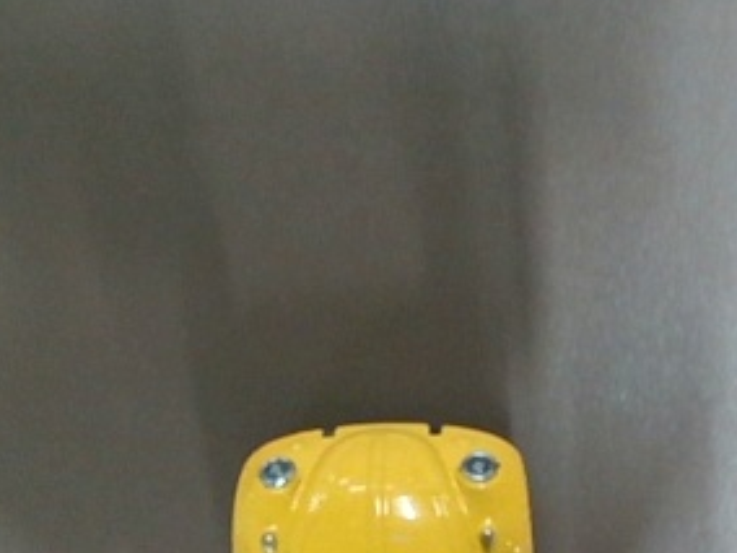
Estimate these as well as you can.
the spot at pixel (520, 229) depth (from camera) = 158 mm
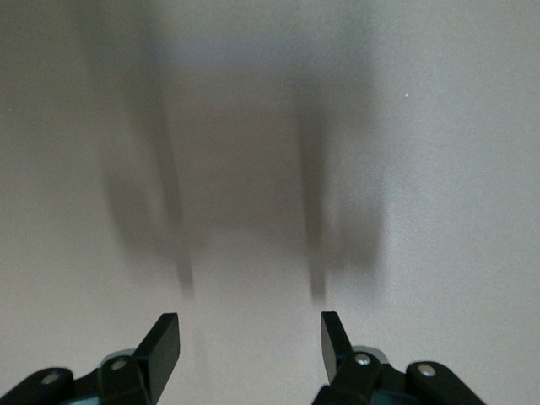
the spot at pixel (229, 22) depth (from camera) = 145 mm
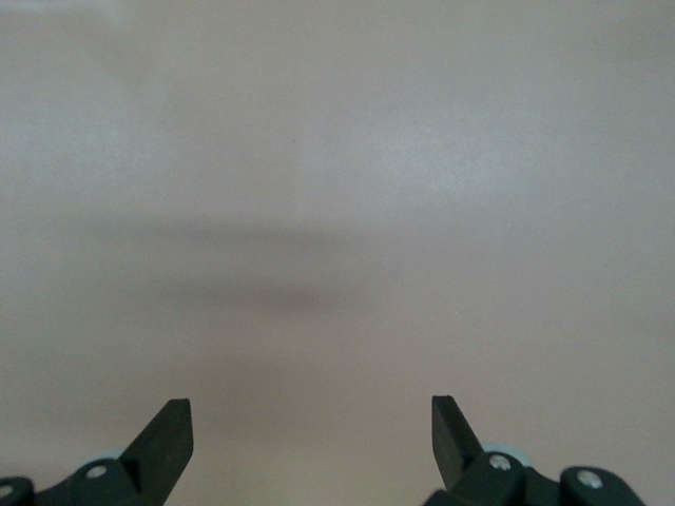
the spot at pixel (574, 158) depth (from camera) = 566 mm
